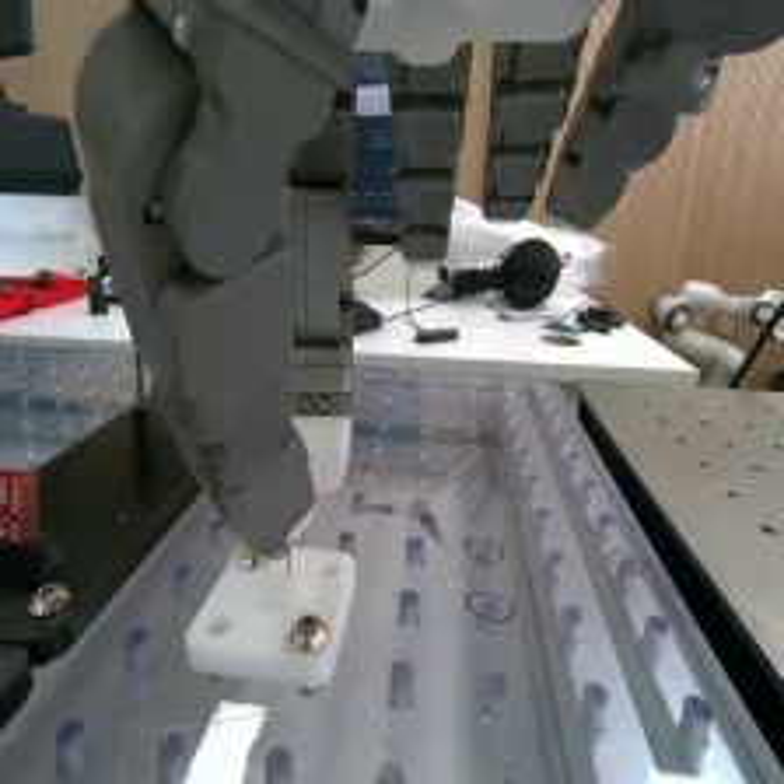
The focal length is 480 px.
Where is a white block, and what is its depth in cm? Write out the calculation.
Location: (334, 582)
Edge pixels: (206, 601), (344, 623)
Apparent size = √((344 - 206)² + (623 - 601)²) = 140 px
Real size ≈ 4.0 cm
Depth = focal length · real size / apparent size = 480 · 4.0 / 140 = 13.7 cm
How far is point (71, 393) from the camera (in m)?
0.30
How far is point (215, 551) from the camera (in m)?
0.17
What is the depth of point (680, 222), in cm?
237.3
